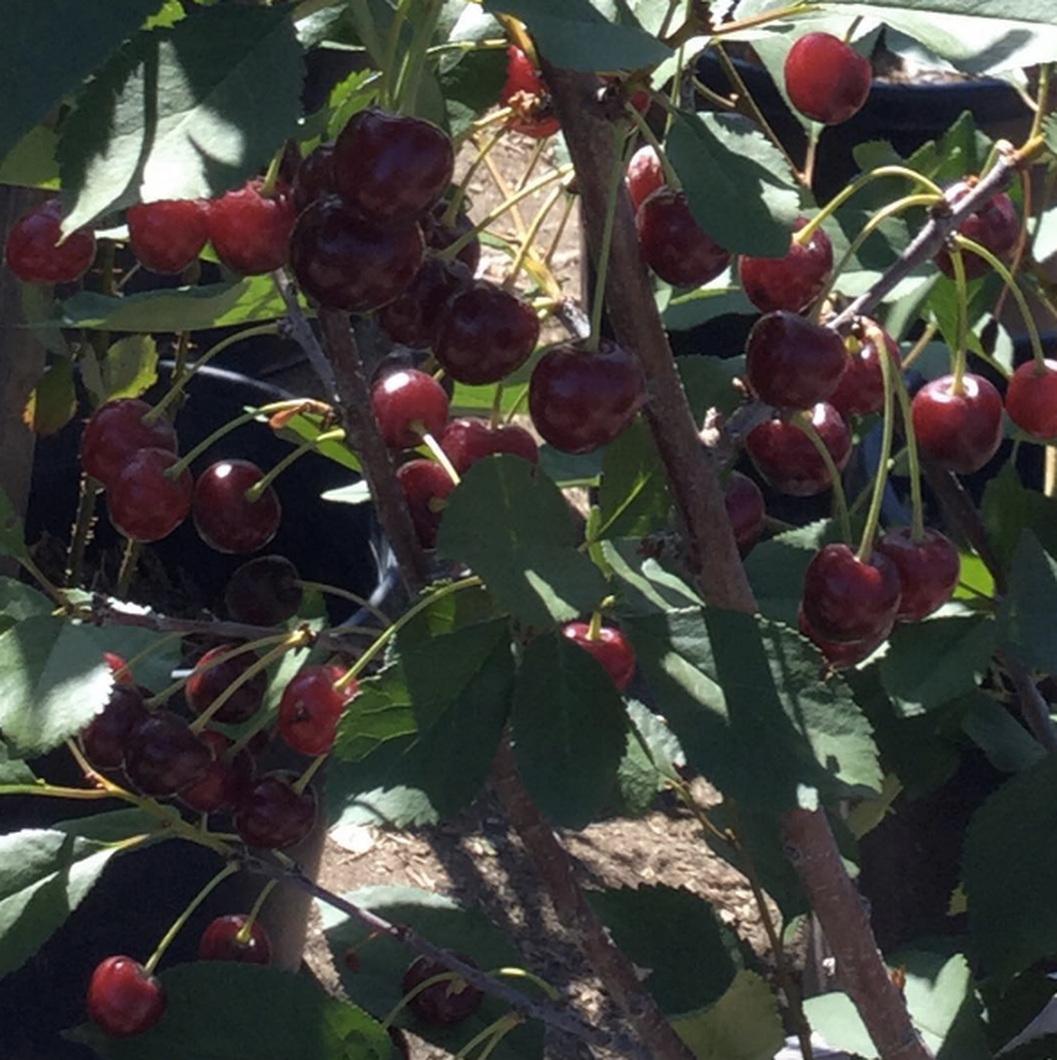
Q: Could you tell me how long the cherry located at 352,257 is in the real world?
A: Approximately 2.0 cm
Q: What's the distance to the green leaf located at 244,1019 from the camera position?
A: Approximately 48.2 cm
